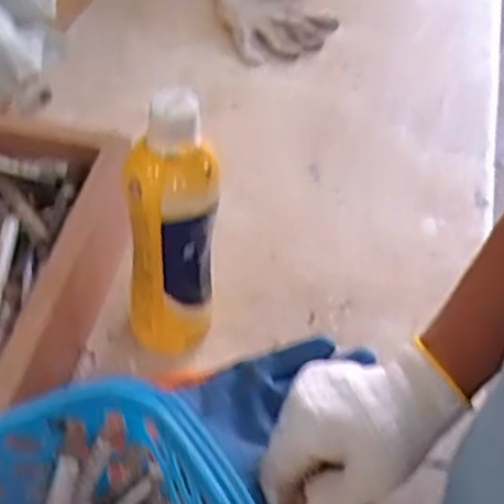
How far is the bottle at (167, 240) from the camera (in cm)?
54.9
